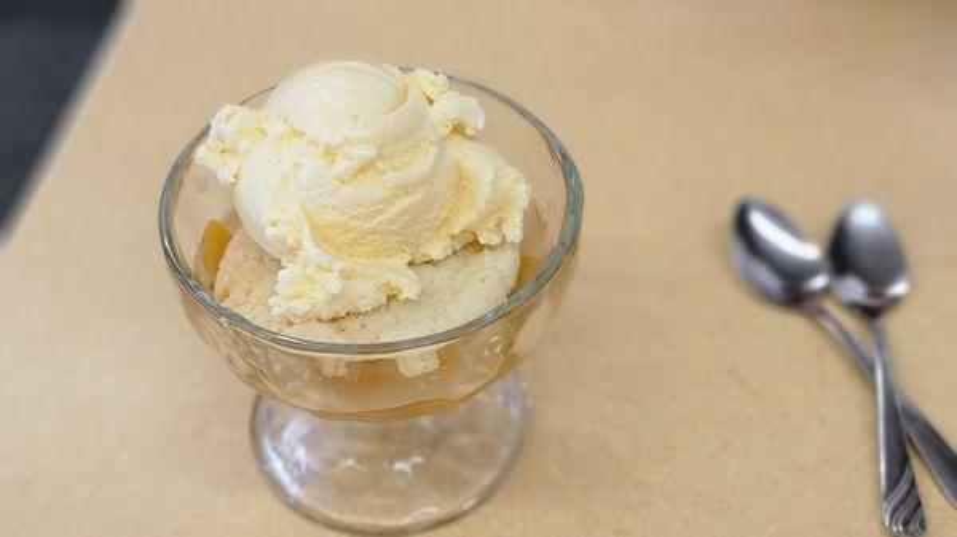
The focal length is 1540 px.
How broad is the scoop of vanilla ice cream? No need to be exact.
0.08 meters
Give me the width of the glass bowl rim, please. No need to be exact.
0.10 meters
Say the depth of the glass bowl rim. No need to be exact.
0.35 meters
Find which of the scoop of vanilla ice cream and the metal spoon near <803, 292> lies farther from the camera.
the metal spoon
